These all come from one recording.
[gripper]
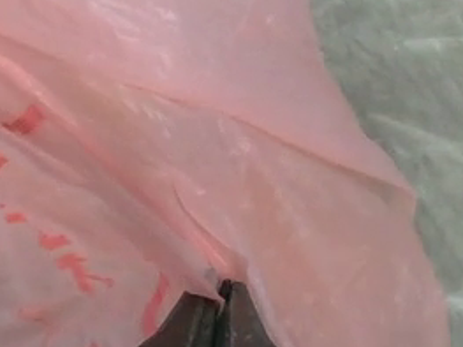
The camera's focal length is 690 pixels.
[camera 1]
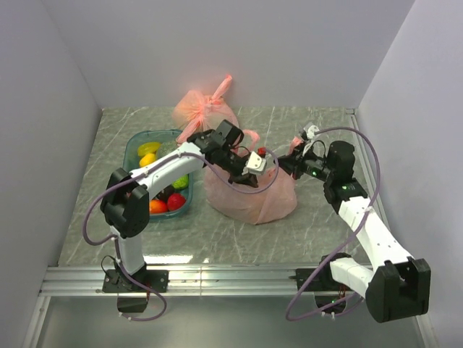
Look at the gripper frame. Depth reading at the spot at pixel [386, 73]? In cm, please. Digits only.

33.9

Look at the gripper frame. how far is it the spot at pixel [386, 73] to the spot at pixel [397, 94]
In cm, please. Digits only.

1.2

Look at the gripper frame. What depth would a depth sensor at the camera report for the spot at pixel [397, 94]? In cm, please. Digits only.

33.7

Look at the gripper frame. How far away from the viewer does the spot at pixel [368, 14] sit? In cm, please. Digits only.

34.6

